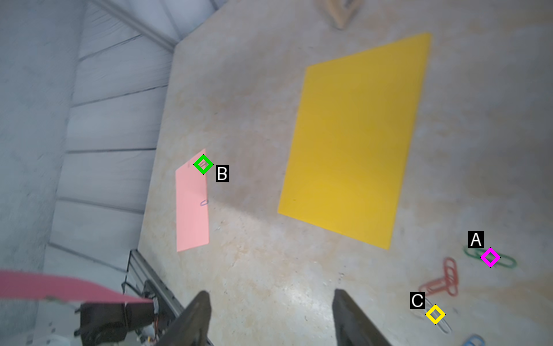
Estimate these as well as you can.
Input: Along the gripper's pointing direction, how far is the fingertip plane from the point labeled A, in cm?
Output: 5.0 cm.
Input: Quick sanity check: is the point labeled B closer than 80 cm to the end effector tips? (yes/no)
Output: Yes.
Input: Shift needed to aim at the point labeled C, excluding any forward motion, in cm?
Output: Right by 13.9 cm, then down by 8.1 cm.
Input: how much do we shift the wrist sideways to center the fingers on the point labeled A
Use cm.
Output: Right by 16.9 cm.
